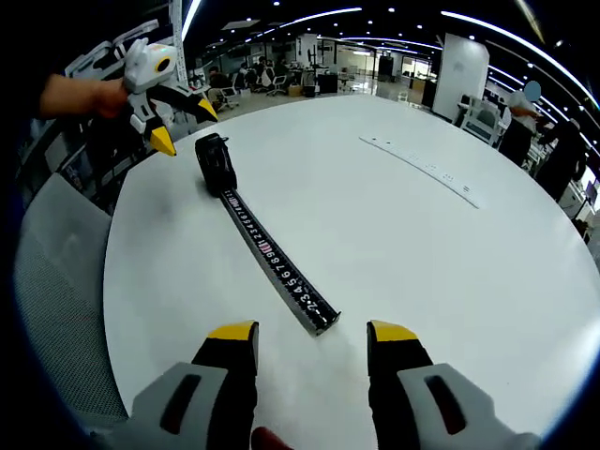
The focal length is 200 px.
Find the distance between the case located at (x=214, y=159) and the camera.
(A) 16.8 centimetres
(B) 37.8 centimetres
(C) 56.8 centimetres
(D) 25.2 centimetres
(D)
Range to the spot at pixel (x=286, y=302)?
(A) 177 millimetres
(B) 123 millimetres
(A)
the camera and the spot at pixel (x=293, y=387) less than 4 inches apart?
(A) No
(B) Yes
(A)
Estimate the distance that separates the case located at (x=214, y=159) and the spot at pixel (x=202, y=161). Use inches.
1.1 inches
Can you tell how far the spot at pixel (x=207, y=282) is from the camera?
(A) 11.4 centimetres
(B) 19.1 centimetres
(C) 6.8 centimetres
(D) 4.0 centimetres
(B)
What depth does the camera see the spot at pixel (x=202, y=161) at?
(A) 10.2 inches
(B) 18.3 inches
(A)
